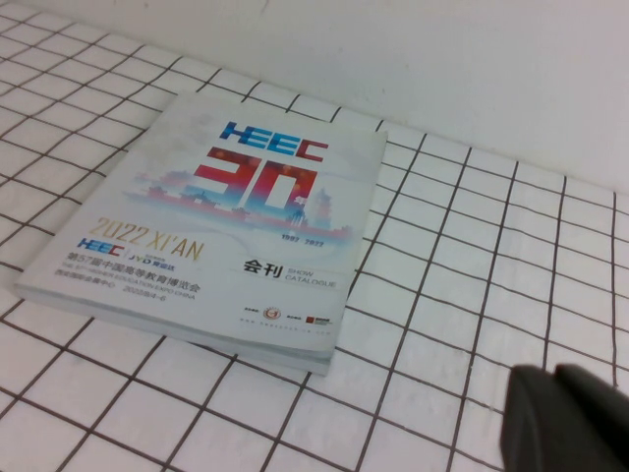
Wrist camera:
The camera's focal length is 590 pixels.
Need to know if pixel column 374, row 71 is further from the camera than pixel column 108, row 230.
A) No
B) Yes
B) Yes
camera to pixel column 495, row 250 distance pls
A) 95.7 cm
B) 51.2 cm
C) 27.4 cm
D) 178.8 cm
B) 51.2 cm
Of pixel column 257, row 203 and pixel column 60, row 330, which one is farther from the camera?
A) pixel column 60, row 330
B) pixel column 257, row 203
B) pixel column 257, row 203
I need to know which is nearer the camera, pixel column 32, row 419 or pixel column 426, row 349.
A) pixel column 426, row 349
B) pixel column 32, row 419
B) pixel column 32, row 419
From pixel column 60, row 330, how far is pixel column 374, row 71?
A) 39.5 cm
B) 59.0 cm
A) 39.5 cm
